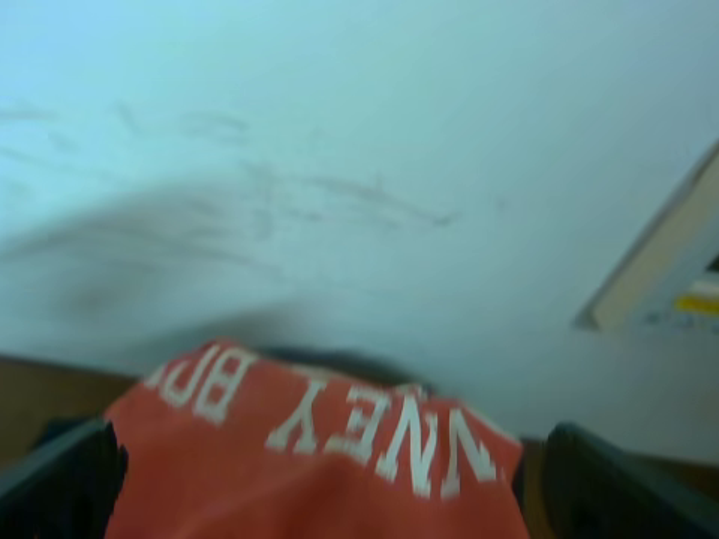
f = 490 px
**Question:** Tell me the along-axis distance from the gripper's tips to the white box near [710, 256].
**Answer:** 13.8 centimeters.

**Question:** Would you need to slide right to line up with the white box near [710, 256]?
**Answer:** Yes.

